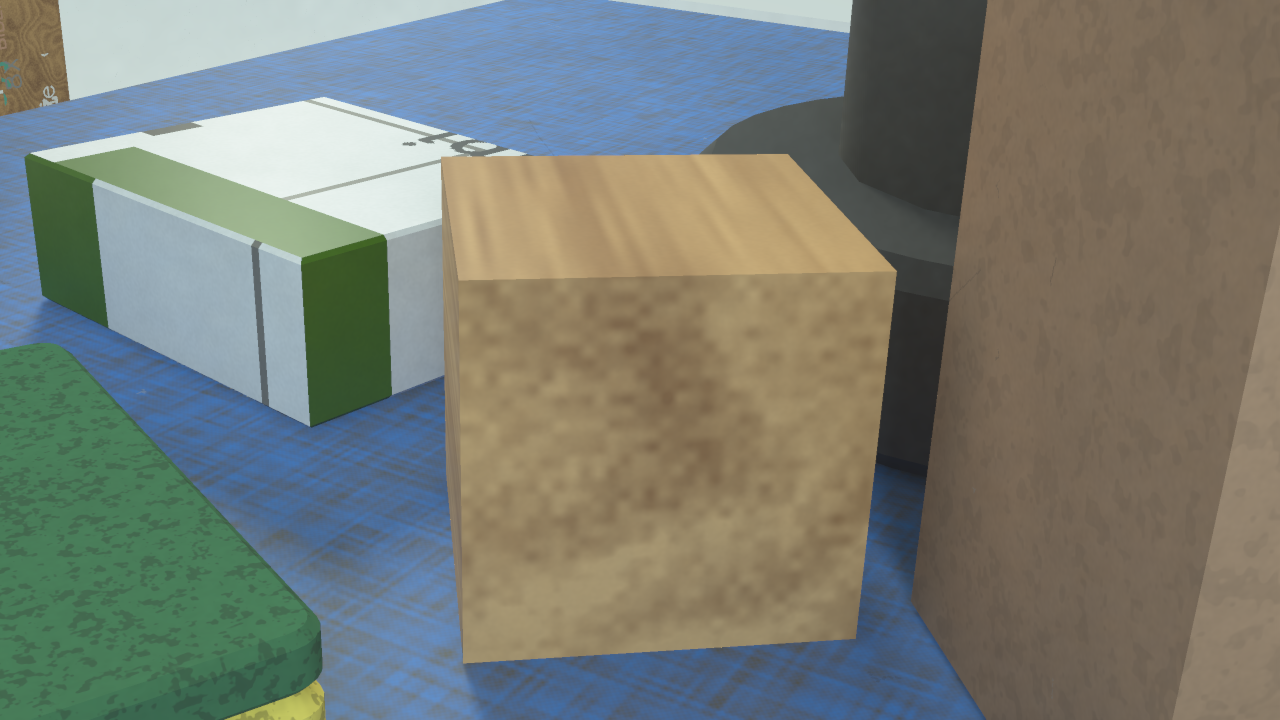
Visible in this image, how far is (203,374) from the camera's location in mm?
255

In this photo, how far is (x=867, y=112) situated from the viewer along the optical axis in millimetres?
252

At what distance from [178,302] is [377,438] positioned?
0.153 feet

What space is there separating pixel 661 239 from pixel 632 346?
1.6 centimetres

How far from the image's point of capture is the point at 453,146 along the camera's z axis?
0.951ft

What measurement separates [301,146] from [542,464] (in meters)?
0.137

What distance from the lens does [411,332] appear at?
0.249 m

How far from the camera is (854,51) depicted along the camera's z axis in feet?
0.853

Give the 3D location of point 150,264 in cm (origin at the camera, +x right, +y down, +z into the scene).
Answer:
(-8.5, -1.7, 25.6)

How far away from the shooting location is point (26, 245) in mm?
314

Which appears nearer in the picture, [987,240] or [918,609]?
[987,240]

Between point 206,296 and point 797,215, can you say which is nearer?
point 797,215

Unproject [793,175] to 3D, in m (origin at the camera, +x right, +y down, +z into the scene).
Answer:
(0.021, -0.025, 0.205)

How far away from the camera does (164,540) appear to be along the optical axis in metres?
0.133

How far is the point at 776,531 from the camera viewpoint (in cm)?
18.1

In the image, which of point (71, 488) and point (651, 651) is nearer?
point (71, 488)
